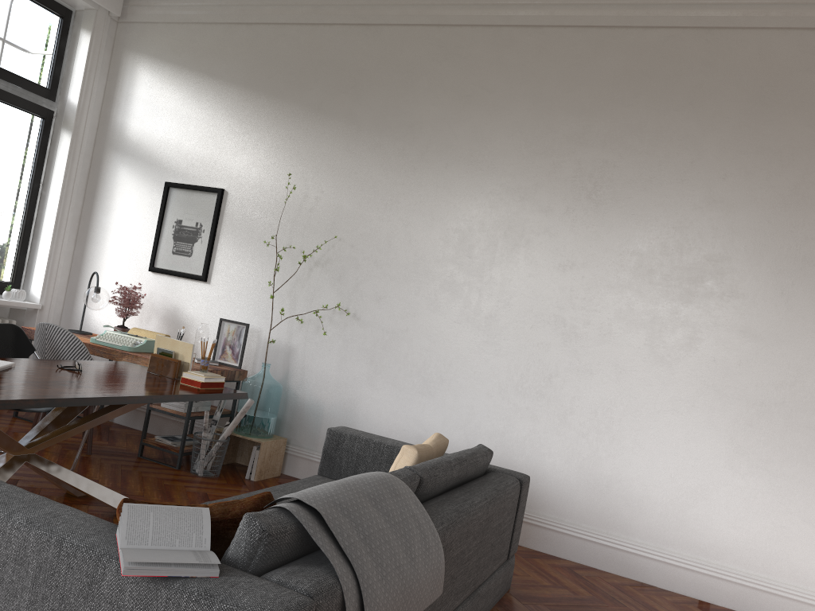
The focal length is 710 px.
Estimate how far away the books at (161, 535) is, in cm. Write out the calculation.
Opposite edges: (116, 539), (210, 539)
Actual size ~ 24.1 cm
Size in pixels = 210 - 116 = 94 px
Depth = focal length * actual size / size in pixels = 710 * 24.1 / 94 = 182.0 cm
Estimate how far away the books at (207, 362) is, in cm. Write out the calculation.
Opposite edges: (195, 363), (218, 362)
Actual size ~ 17.8 cm
Size in pixels = sqrt((218 - 195)**2 + (363 - 362)**2) = 23 px
Depth = focal length * actual size / size in pixels = 710 * 17.8 / 23 = 549.5 cm
